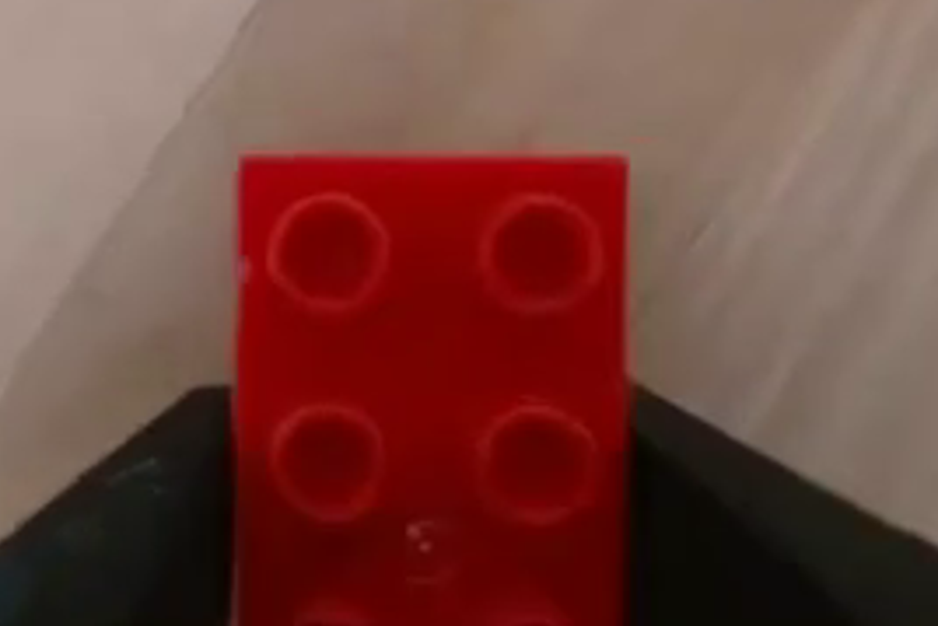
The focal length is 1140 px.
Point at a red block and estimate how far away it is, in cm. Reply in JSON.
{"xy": [428, 396], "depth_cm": 8.9}
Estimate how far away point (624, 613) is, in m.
0.094
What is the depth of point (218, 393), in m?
0.104
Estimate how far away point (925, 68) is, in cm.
10.2
